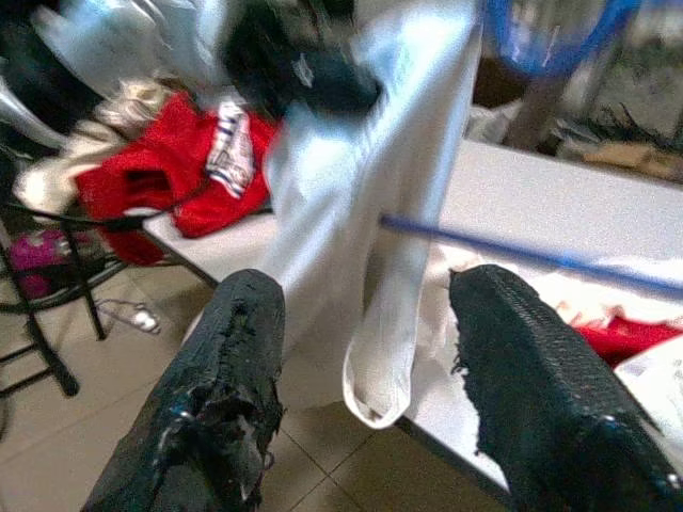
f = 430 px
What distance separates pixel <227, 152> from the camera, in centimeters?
~62.9 centimeters.
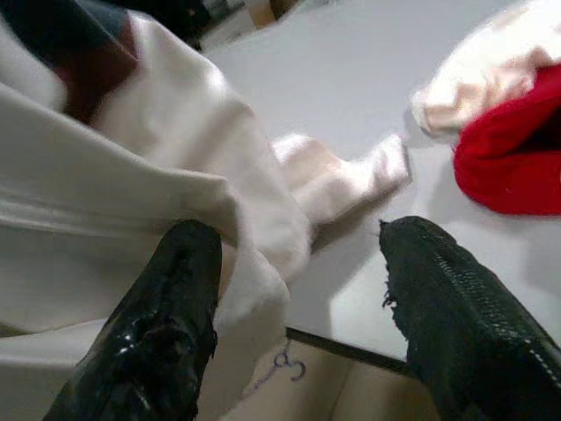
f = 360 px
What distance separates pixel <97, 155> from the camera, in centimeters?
~7.9 centimeters.
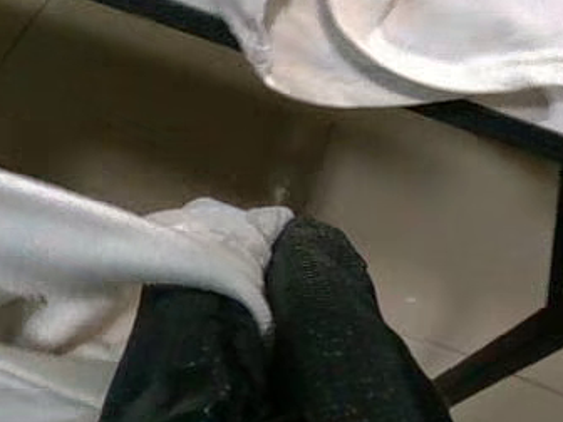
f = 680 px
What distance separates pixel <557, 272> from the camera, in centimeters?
~55.3 centimeters.
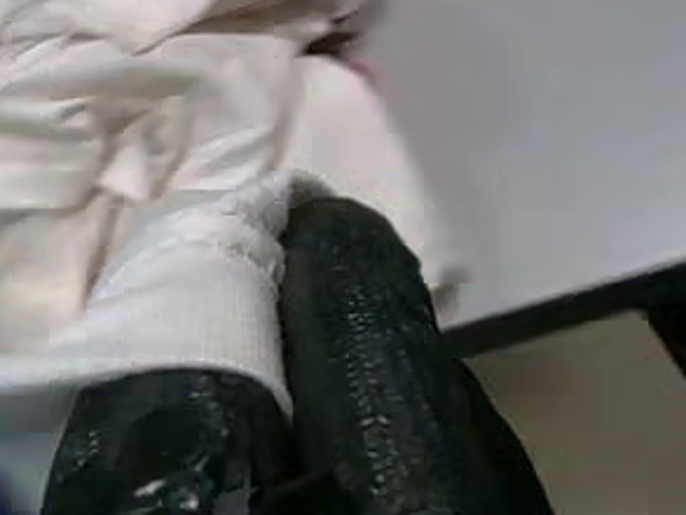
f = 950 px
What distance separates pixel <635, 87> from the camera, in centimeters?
~37.4 centimeters.
